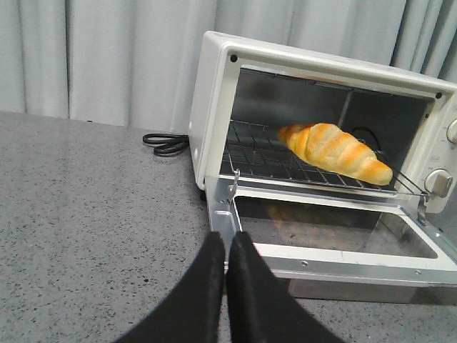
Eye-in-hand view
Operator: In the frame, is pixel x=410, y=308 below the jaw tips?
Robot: yes
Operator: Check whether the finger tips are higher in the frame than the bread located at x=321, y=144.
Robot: no
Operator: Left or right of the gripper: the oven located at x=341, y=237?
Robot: right
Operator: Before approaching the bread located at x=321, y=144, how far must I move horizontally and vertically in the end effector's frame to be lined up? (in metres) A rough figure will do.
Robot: right by 0.12 m and down by 0.07 m
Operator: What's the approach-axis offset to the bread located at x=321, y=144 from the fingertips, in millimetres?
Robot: 313 mm
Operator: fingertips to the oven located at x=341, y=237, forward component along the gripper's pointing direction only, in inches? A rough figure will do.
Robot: 11 in
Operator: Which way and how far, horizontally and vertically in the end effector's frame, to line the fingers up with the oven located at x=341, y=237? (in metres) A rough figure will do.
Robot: right by 0.15 m and down by 0.18 m
